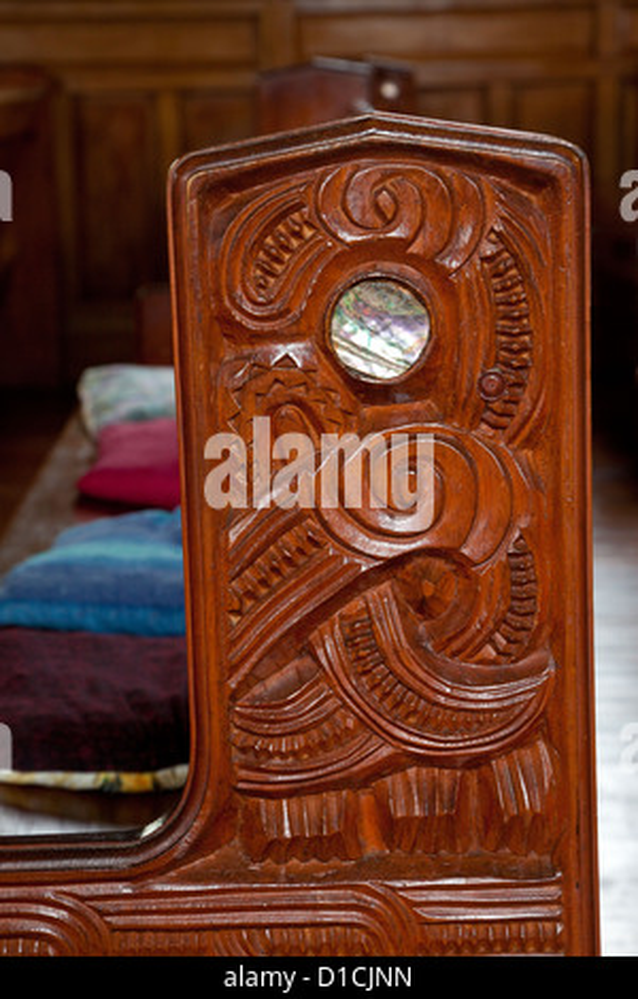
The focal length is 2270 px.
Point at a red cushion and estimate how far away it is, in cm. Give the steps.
Pixel: (137, 464)
Edges: (81, 492), (175, 445)
Apparent span = sqrt((175 - 81)^2 + (492 - 445)^2) = 105 px
Physical span: about 18.9 cm
Distance = focal length * physical span / apparent span = 2270 * 18.9 / 105 = 408.6 cm
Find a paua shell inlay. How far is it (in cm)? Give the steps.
Pixel: (379, 330)
Edges: (371, 379), (388, 279)
Apparent span = sqrt((388 - 371)^2 + (379 - 279)^2) = 101 px
Physical span: about 8.4 cm
Distance = focal length * physical span / apparent span = 2270 * 8.4 / 101 = 188.8 cm
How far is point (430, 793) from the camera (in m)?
1.96
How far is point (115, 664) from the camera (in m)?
2.97
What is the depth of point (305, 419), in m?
1.90
